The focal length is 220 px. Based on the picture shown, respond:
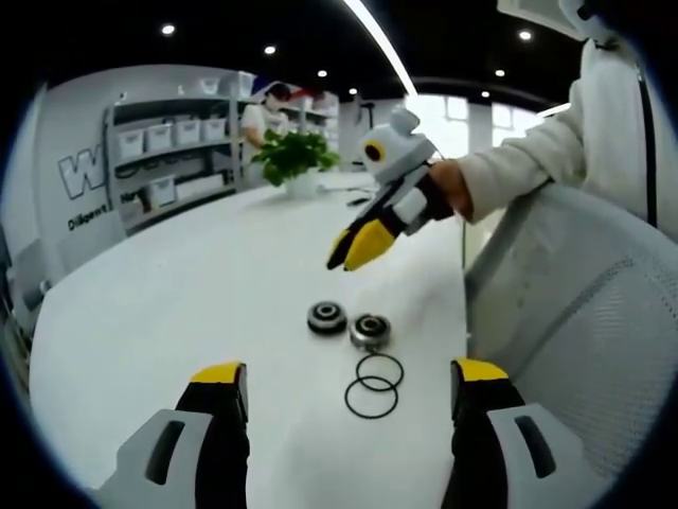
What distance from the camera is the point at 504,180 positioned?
0.23 m

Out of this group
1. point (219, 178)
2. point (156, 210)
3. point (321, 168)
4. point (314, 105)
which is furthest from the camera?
point (314, 105)

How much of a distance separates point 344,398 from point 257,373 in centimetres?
8.6

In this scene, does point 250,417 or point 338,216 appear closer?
point 250,417

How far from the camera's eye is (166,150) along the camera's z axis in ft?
4.54

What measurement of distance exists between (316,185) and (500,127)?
16.545 ft

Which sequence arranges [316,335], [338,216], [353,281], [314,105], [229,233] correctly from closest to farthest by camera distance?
[316,335] → [353,281] → [229,233] → [338,216] → [314,105]

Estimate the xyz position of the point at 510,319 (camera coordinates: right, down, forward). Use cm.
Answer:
(21.1, 7.5, 22.5)

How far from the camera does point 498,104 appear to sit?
126.15 inches

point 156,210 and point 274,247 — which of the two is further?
point 156,210

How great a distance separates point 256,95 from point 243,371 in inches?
154.83

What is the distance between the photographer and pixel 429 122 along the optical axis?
401.9cm

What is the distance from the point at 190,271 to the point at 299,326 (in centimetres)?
28.0

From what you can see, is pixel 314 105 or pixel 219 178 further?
pixel 314 105

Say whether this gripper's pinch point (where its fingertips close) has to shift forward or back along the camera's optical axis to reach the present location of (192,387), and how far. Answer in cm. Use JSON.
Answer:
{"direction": "back", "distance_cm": 4.8}

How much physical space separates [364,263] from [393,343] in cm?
8.9

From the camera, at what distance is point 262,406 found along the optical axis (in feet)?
0.51

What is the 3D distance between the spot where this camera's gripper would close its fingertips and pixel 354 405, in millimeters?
75

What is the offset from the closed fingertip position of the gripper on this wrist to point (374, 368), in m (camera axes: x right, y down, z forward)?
(0.024, 0.042, 0.078)

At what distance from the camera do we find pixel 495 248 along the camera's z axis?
293mm

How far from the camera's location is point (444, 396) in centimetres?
15.8

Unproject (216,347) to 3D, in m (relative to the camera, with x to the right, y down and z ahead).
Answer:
(-0.144, 0.097, 0.211)

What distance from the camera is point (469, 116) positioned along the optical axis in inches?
142.90

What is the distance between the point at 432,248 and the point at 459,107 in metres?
5.19

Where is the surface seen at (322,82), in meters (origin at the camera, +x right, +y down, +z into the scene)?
(-0.469, -3.763, 3.659)

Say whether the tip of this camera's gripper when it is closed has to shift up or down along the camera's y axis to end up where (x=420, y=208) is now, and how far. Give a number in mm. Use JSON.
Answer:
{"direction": "up", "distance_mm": 110}

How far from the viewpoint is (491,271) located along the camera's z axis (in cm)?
29.7
